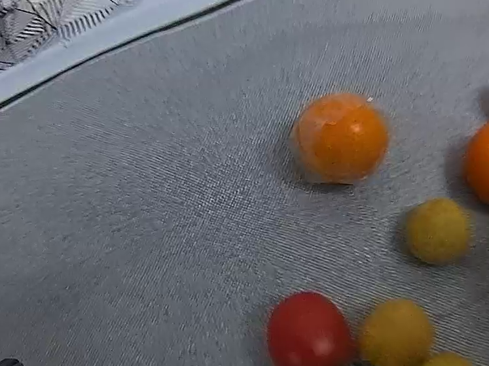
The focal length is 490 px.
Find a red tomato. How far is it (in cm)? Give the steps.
Location: (307, 334)
Opposite edges: (269, 350), (347, 324)
Size in the image = √((347 − 269)² + (350 − 324)²) = 82 px
Physical size ≈ 2.8 cm
Depth = focal length × physical size ÷ size in the image = 490 × 2.8 ÷ 82 = 16.7 cm
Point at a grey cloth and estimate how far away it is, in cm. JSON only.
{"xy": [114, 233], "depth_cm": 21.0}
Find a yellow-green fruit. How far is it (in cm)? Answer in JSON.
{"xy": [394, 340], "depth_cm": 15.2}
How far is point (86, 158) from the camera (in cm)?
22.9
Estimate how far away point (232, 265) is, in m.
0.194
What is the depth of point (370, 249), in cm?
18.4
